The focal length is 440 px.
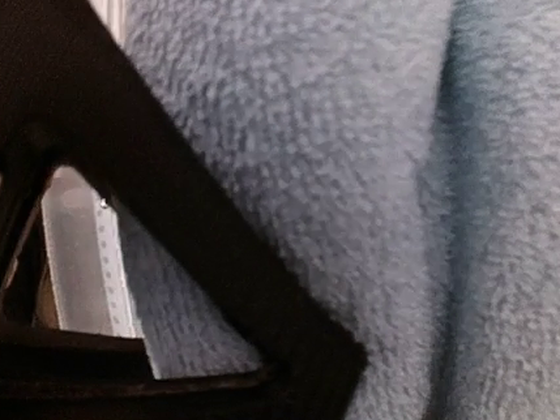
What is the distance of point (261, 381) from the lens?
0.198 feet

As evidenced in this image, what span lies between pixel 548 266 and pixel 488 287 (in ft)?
0.04

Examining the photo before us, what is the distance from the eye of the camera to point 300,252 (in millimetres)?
63

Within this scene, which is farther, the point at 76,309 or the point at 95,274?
the point at 76,309

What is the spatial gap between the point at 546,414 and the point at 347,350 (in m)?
0.04

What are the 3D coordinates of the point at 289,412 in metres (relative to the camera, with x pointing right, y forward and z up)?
(0.001, 0.061, -0.030)

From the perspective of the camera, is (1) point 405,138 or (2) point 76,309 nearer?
(1) point 405,138

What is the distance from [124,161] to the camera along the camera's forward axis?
44mm

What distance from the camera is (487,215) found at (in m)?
0.07

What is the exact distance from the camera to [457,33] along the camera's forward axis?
6.4cm

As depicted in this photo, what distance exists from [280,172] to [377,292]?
0.02 meters

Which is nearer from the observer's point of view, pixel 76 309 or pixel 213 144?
pixel 213 144

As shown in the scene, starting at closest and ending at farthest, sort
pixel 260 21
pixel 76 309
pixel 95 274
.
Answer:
pixel 260 21 < pixel 95 274 < pixel 76 309

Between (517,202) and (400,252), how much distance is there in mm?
21

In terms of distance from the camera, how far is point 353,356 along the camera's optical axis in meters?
0.07

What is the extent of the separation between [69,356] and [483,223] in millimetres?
78

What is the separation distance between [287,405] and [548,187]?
0.05 m

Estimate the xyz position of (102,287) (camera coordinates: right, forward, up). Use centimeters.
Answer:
(-14.5, 33.8, -6.2)

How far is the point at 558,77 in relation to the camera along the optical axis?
57mm

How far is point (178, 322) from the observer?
0.06m

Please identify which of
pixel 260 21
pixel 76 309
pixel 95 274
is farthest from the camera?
pixel 76 309

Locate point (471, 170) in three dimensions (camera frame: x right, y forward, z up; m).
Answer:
(0.031, 0.067, 0.007)

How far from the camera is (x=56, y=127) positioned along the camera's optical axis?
38 mm
